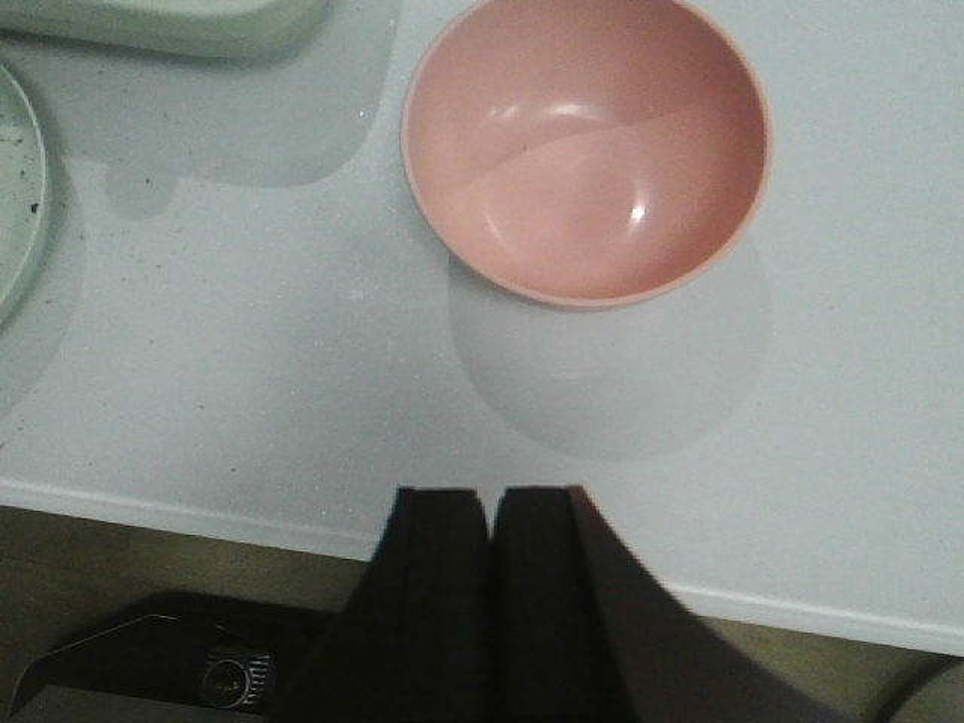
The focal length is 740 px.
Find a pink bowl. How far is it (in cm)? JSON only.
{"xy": [588, 136], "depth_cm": 31.4}
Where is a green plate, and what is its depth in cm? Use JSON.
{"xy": [24, 179], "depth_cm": 32.3}
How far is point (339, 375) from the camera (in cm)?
31.0
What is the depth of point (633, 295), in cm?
26.5
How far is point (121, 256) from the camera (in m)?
0.322
